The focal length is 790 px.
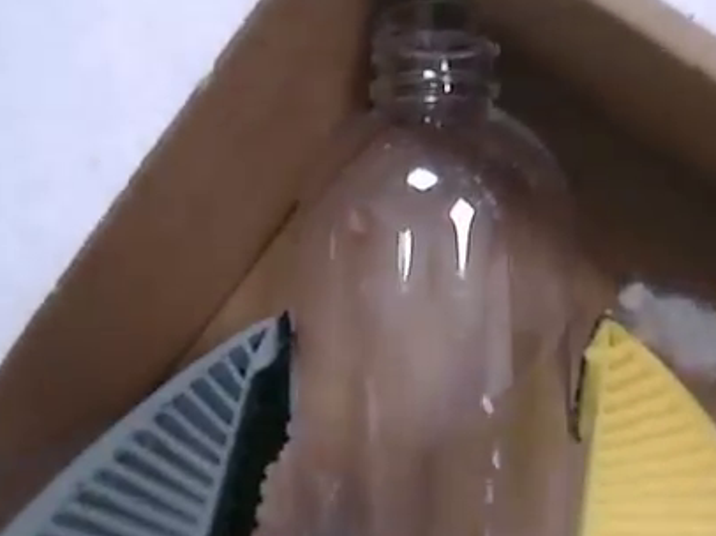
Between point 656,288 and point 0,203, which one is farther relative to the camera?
point 0,203

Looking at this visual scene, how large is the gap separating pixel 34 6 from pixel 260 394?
121mm

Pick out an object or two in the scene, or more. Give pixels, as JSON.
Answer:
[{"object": "cardboard box", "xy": [637, 27]}, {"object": "clear bottle", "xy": [434, 201]}]

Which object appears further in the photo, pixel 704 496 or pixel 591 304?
pixel 591 304

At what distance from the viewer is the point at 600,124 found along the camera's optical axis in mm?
149

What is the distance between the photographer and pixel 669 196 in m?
0.145

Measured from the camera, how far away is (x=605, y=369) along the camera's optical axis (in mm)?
121

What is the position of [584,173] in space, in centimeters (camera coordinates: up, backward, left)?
(1.8, -14.9, -4.3)

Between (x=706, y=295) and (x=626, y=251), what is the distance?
0.050 feet

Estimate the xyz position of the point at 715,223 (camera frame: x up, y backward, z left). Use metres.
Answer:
(0.008, -0.142, -0.064)

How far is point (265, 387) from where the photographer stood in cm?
11.8

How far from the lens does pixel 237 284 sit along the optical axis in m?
0.171

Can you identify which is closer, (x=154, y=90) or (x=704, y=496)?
(x=704, y=496)

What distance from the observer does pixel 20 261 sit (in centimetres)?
18.1

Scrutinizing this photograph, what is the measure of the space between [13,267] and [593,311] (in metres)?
0.126

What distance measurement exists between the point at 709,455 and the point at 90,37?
150 millimetres

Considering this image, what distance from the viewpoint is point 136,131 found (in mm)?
174

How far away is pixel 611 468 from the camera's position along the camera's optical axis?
0.100 metres
